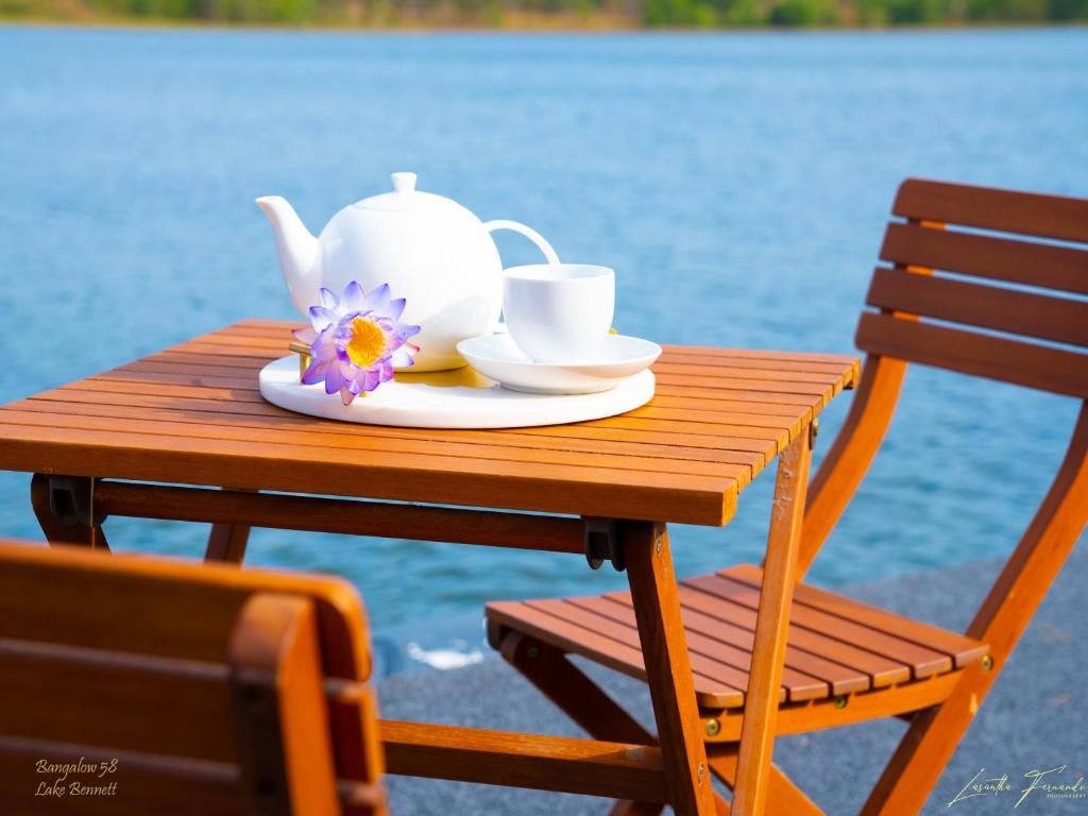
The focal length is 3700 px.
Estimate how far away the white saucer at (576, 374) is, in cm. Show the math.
Edges: (457, 351), (660, 356)
True size ~ 14.9 cm
Apparent size = sqrt((660 - 457)**2 + (356 - 351)**2) = 203 px
Depth = focal length * true size / apparent size = 3700 * 14.9 / 203 = 271.6 cm
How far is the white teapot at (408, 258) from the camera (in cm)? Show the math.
Edges: (256, 197), (497, 325)
True size ~ 20.4 cm
Apparent size = sqrt((497 - 256)**2 + (325 - 197)**2) = 273 px
Depth = focal length * true size / apparent size = 3700 * 20.4 / 273 = 276.5 cm
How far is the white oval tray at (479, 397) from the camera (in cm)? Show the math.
Edges: (257, 382), (650, 402)
True size ~ 28.7 cm
Apparent size = sqrt((650 - 257)**2 + (402 - 382)**2) = 394 px
Depth = focal length * true size / apparent size = 3700 * 28.7 / 394 = 269.5 cm
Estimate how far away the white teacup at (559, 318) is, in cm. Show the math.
Edges: (503, 312), (614, 312)
True size ~ 8.1 cm
Apparent size = 614 - 503 = 111 px
Depth = focal length * true size / apparent size = 3700 * 8.1 / 111 = 270.0 cm
